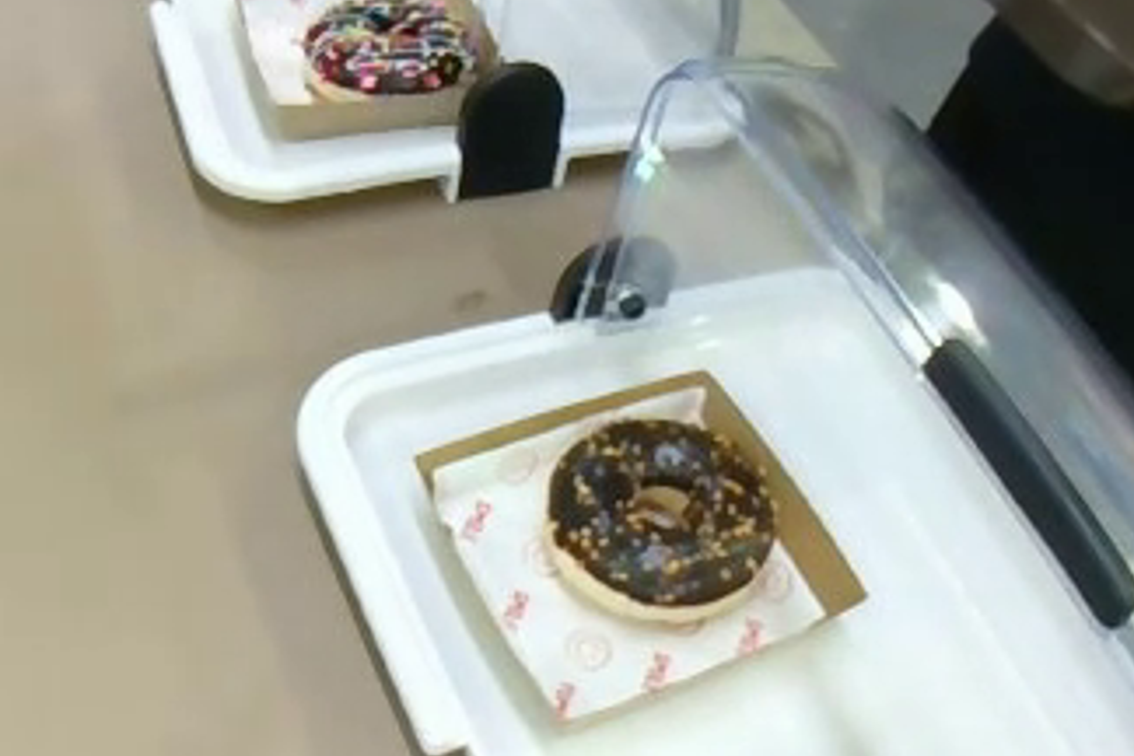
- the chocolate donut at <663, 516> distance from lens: 50.5 centimetres
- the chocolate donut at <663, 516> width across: 9.0 centimetres
